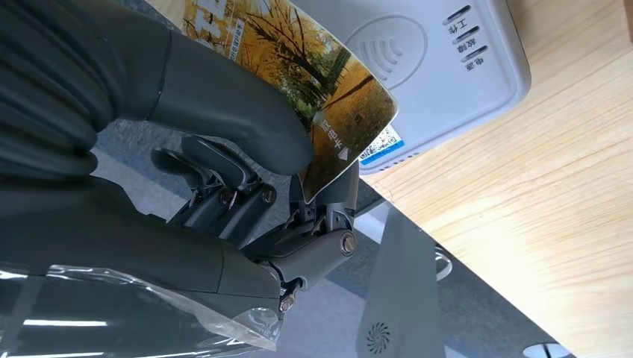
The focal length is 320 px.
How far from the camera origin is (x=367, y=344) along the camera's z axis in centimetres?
97.7

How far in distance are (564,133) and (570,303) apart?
195 mm

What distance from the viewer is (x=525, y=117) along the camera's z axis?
16.4 centimetres

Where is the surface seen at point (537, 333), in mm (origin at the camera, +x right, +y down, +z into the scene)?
(1408, 961, 2024)

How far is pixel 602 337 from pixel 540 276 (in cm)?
14.2

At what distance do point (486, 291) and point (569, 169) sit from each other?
6.090 feet

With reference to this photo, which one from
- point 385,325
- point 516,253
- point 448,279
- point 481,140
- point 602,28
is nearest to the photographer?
point 602,28

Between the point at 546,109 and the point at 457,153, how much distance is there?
0.150ft

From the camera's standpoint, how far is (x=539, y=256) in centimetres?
23.8

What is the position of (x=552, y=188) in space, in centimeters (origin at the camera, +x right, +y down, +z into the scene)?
(14.4, 0.3, 19.3)

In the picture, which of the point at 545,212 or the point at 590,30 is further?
the point at 545,212

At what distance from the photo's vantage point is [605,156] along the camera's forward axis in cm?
17.5

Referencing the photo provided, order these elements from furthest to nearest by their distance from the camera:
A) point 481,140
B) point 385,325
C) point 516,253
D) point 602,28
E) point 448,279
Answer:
point 448,279, point 385,325, point 516,253, point 481,140, point 602,28

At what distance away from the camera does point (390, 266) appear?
108.9 centimetres

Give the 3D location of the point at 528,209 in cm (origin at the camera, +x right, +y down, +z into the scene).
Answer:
(13.8, 1.8, 20.7)

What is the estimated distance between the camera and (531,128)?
0.550 feet

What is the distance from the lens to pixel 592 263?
0.784 ft

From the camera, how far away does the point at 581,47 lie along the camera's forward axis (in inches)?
5.47

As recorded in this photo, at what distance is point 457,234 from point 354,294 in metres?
1.731

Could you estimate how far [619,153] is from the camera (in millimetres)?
173

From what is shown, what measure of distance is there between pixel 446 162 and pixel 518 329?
7.787 ft

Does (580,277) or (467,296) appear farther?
(467,296)

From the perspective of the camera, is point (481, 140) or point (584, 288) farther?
point (584, 288)
